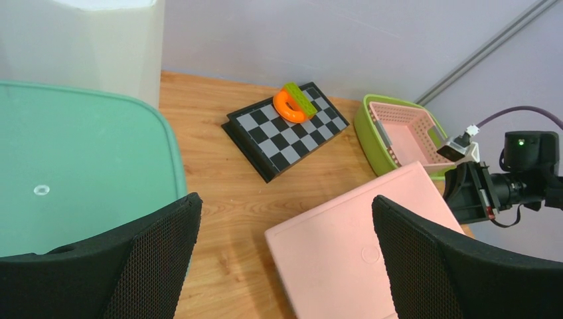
[INFO] the spot at (39, 203) depth: 17.1 centimeters
[INFO] depth at the spot at (528, 117): 80.1 centimeters
[INFO] less depth (the spot at (302, 291) vs the spot at (166, 106)): The spot at (302, 291)
[INFO] the spot at (331, 286) minus the spot at (148, 151) depth: 18.9 centimeters
[INFO] the spot at (431, 196) depth value: 39.6 centimeters
